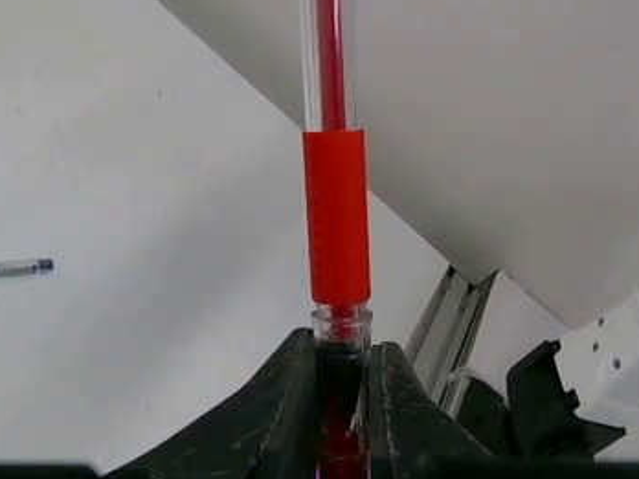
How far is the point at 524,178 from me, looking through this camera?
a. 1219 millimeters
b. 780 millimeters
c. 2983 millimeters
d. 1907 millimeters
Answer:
b. 780 millimeters
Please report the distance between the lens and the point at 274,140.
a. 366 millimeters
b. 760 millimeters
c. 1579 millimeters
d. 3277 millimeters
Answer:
b. 760 millimeters
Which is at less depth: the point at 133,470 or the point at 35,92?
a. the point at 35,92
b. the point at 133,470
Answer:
b. the point at 133,470
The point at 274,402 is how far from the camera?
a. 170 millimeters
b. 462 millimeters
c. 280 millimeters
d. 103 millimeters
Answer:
d. 103 millimeters
